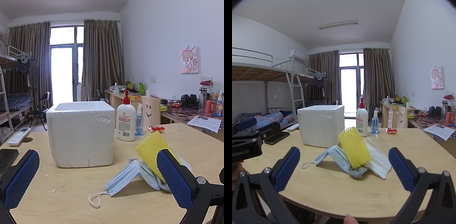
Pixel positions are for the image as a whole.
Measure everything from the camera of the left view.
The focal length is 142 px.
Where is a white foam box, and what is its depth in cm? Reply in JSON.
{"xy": [82, 133], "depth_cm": 34.6}
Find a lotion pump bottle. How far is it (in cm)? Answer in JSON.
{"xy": [126, 120], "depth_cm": 52.3}
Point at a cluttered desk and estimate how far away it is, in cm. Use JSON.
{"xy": [209, 114], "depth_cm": 86.9}
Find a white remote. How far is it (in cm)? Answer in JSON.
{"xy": [20, 136], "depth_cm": 52.1}
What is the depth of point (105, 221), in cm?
18.9
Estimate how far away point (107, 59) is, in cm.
363.6
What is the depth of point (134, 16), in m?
2.615
